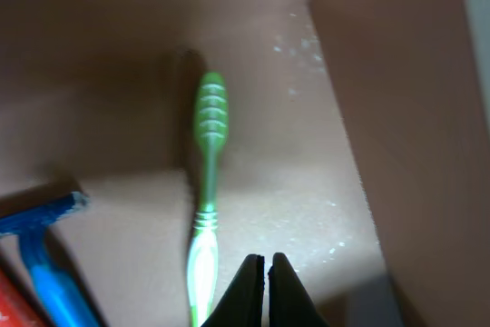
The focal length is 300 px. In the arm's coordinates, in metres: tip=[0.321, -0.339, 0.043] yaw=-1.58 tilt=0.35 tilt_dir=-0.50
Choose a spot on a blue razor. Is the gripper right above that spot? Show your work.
Blue razor: pixel (26, 223)
Where the gripper would land: (240, 218)
Gap right in the picture: about -0.089 m
Gap up in the picture: about 0.005 m
Picture right, in the arm's axes = (cos(yaw), sin(yaw)) = (cos(-1.58), sin(-1.58)) = (-0.009, -1.000)
Picture up, in the arm's axes = (-sin(yaw), cos(yaw)) = (1.000, -0.009)
Move = gap right * picture right + gap up * picture up = -0.089 * (-0.009, -1.000) + 0.005 * (1.000, -0.009) = (0.006, 0.089) m
Target = tip + move = (0.321, -0.339) + (0.006, 0.089) = (0.327, -0.250) m
Distance to move = sqrt(0.006^2 + 0.089^2) = 0.089 m
Lined up (within 0.02 m)? 0.089 >= 0.02, so no
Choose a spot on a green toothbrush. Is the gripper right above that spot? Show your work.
Green toothbrush: pixel (210, 121)
Where the gripper would land: (240, 218)
Gap right in the picture: about -0.014 m
Gap up in the picture: about 0.047 m
Picture right, in the arm's axes = (cos(yaw), sin(yaw)) = (cos(-1.58), sin(-1.58)) = (-0.009, -1.000)
Picture up, in the arm's axes = (-sin(yaw), cos(yaw)) = (1.000, -0.009)
Move = gap right * picture right + gap up * picture up = -0.014 * (-0.009, -1.000) + 0.047 * (1.000, -0.009) = (0.047, 0.014) m
Target = tip + move = (0.321, -0.339) + (0.047, 0.014) = (0.368, -0.325) m
Distance to move = sqrt(0.047^2 + 0.014^2) = 0.049 m
Lined up (within 0.02 m)? 0.049 >= 0.02, so no
